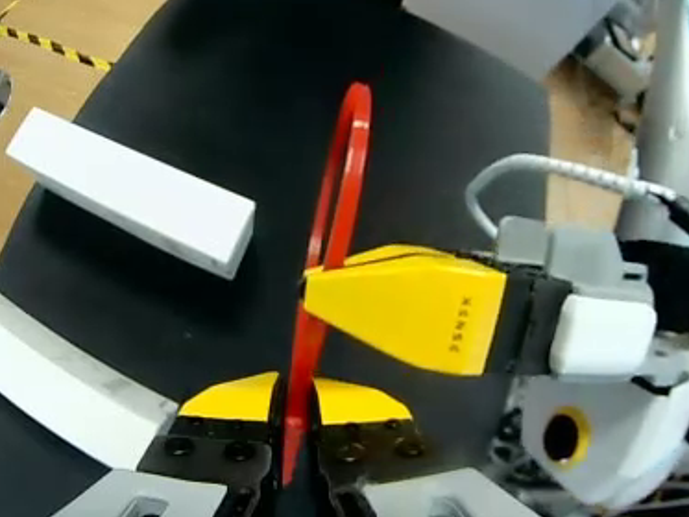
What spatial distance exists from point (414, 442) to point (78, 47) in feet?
5.956

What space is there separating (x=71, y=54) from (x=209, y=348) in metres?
1.550

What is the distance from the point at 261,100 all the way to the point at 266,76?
0.042 m

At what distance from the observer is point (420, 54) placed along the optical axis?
0.567m

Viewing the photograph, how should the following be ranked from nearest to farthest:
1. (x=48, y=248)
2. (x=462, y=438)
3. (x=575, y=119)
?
(x=48, y=248) < (x=462, y=438) < (x=575, y=119)

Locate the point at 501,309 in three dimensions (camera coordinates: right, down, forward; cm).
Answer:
(3.8, 1.3, 8.9)

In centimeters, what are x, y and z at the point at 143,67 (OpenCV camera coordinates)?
(-27.9, -26.4, 44.8)

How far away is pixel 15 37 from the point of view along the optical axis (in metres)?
1.102

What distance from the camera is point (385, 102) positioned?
1.729ft

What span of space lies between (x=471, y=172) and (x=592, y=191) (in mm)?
1574

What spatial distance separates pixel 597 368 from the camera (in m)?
0.086

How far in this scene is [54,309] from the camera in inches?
14.38

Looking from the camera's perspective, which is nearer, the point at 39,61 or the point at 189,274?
the point at 189,274

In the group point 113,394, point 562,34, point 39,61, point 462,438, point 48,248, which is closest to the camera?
point 113,394

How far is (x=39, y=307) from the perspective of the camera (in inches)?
14.14

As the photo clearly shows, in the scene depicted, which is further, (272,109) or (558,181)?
(558,181)

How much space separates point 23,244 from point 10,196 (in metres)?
1.064

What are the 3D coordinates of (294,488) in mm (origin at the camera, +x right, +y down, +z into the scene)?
(-49, 270, 397)

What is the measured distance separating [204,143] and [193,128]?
2.7 centimetres

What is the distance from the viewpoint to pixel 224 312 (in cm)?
41.9

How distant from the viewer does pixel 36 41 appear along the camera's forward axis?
1.129 meters

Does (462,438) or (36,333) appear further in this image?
(462,438)

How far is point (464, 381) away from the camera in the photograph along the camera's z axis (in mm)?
473
